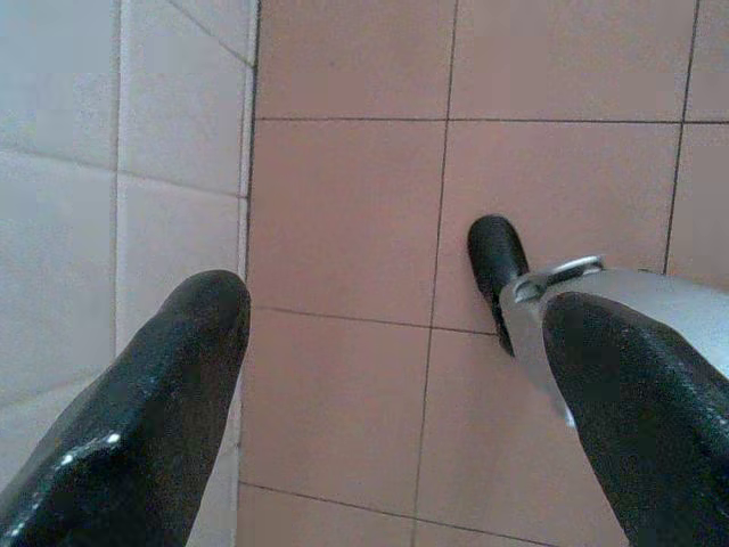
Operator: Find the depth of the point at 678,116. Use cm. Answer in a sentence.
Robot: The point at 678,116 sits 57.6 cm from the camera.
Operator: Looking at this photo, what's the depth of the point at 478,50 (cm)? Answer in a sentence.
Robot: Along the camera's viewing axis, the point at 478,50 is 62.2 cm out.
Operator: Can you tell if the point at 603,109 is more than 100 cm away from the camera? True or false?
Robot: false
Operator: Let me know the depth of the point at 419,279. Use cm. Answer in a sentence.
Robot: In this image, the depth of the point at 419,279 is roughly 66.1 cm.
